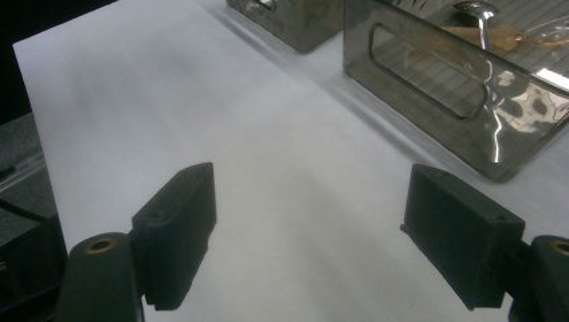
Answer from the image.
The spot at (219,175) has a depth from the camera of 0.216 metres.
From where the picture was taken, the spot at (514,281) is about 0.066 metres away.
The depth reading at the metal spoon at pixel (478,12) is 0.255 metres.
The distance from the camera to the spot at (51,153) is 0.253 metres.
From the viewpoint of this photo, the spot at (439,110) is 0.184 metres away.
